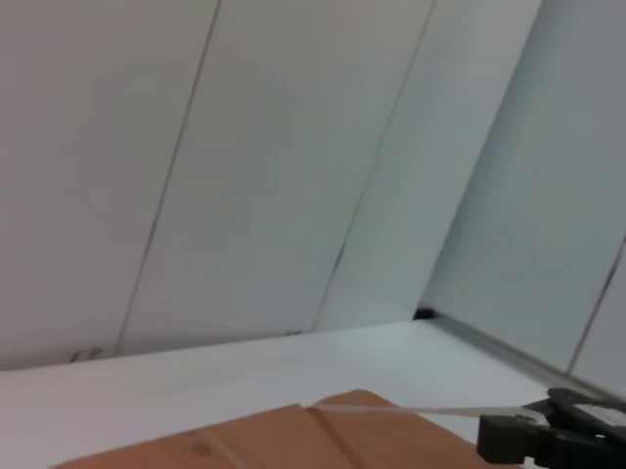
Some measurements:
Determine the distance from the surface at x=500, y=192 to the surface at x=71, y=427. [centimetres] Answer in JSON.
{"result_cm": 103.6}
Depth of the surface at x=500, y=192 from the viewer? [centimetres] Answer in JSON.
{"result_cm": 136.1}
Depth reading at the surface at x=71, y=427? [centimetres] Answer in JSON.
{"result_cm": 66.2}
